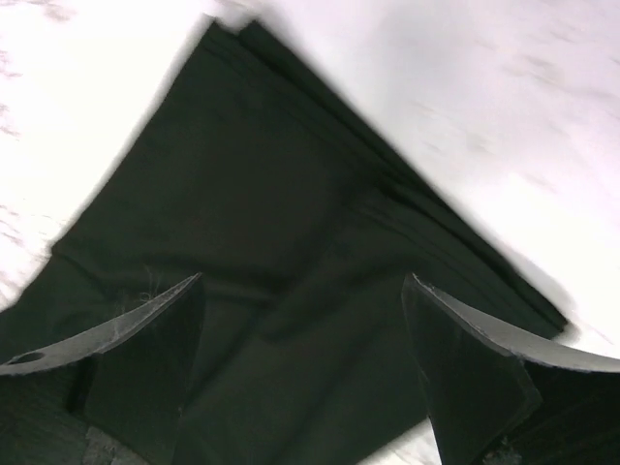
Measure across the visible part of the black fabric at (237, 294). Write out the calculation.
Real size ~ 26.6 cm
Edges: (112, 175), (389, 440)
Apparent size = sqrt((389 - 112)**2 + (440 - 175)**2) = 383 px
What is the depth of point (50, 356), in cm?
7.5
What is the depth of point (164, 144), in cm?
25.3
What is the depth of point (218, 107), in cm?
23.2
